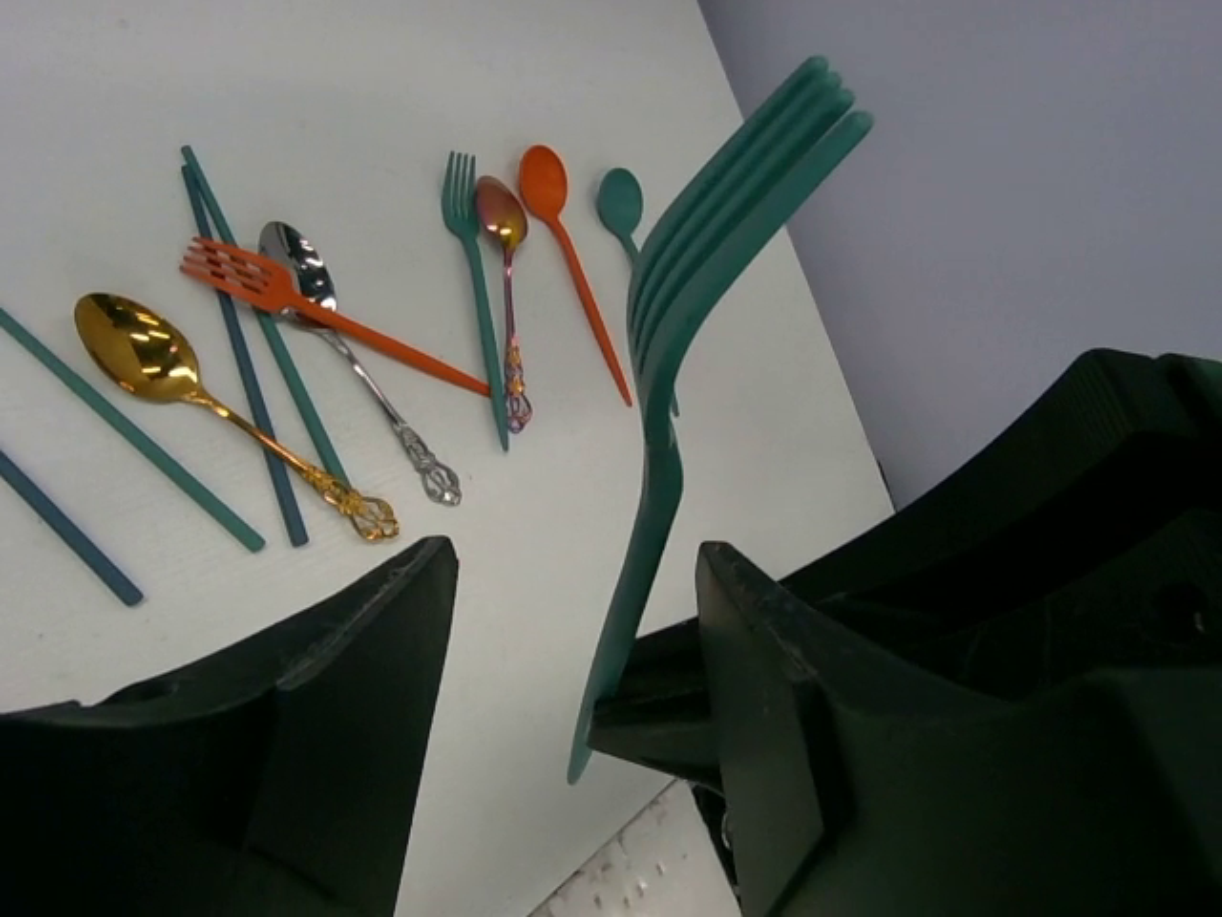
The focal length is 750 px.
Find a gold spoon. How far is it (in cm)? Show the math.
Location: (134, 344)
Opposite edges: (76, 303), (389, 538)
Size in the image = sqrt((389 - 76)^2 + (538 - 303)^2) = 391 px
Real size: about 16.2 cm
Depth = focal length * real size / size in the image = 750 * 16.2 / 391 = 31.1 cm
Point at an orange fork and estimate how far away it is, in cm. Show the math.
Location: (252, 277)
Opposite edges: (190, 248), (487, 392)
Size in the image = sqrt((487 - 190)^2 + (392 - 248)^2) = 330 px
Real size: about 16.0 cm
Depth = focal length * real size / size in the image = 750 * 16.0 / 330 = 36.4 cm
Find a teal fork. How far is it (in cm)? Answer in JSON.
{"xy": [461, 218], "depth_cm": 43.8}
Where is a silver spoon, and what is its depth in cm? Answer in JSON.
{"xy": [281, 243], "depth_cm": 34.8}
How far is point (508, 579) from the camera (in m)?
0.41
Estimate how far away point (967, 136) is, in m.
0.58
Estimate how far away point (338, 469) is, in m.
0.36
